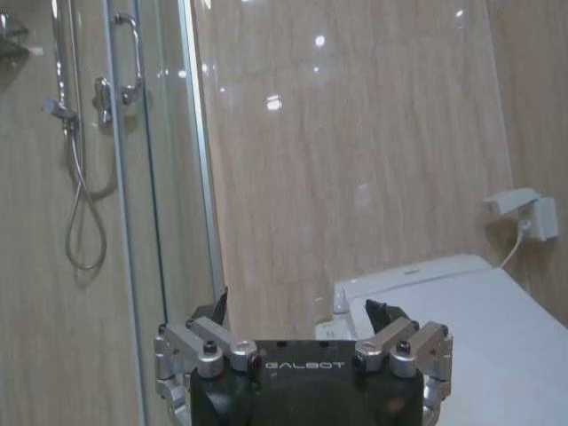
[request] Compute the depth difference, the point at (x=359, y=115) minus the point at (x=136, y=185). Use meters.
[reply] 0.432m
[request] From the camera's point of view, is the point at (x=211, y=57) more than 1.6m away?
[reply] nope
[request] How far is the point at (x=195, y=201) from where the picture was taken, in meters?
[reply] 1.027m
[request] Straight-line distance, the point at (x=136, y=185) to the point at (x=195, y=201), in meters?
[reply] 0.379m
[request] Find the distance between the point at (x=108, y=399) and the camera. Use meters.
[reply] 1.061m
